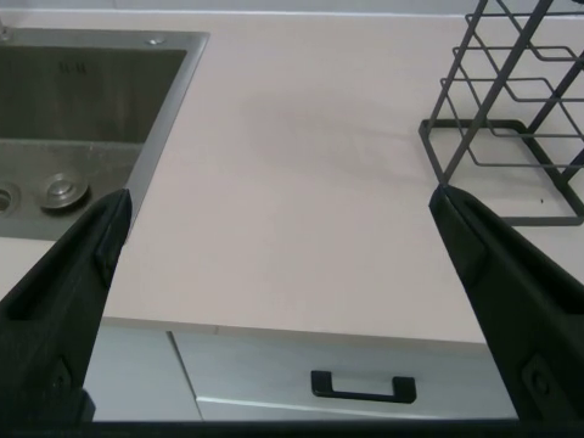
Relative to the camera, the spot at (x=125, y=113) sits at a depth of 0.63 m.
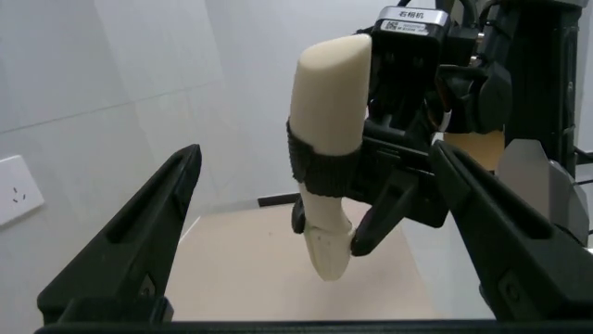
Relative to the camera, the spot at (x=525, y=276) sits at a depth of 0.08 m.
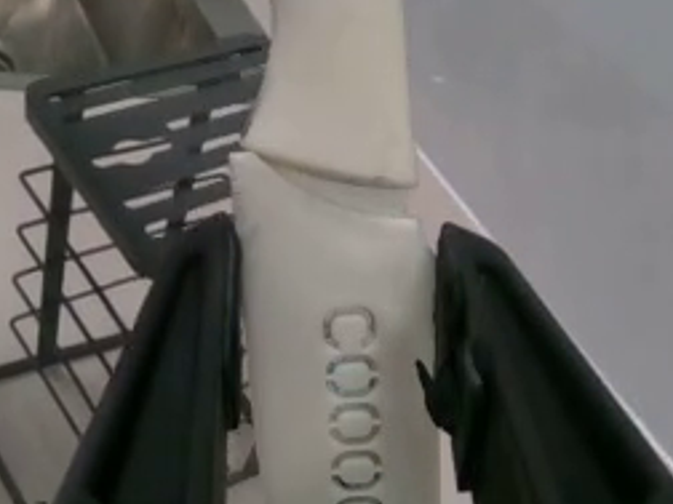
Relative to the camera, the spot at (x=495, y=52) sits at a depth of 0.81 m.
